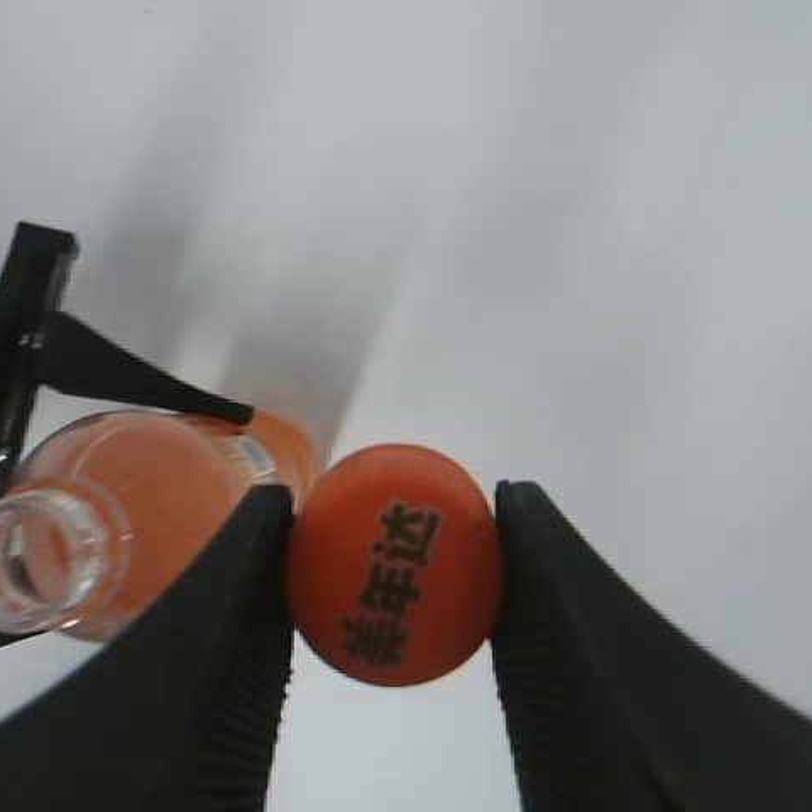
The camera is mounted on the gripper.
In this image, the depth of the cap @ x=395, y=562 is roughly 10 centimetres.
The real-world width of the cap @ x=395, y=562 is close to 3 centimetres.
